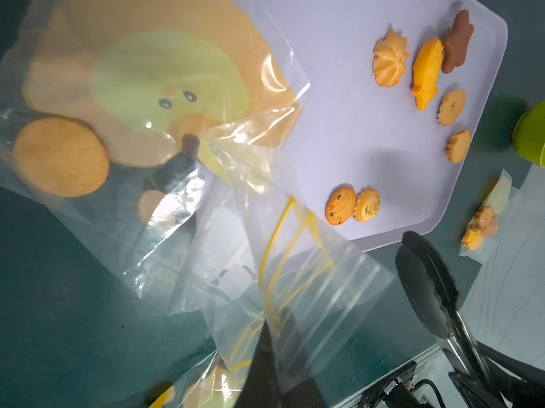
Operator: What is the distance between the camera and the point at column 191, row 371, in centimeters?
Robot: About 24.8 cm
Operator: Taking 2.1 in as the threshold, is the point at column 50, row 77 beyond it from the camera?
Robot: Yes
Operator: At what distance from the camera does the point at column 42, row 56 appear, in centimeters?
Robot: About 11.3 cm
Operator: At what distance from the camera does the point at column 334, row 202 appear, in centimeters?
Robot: About 24.5 cm
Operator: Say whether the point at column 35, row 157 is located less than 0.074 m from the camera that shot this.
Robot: No
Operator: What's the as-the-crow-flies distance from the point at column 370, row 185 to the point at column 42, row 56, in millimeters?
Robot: About 282 mm
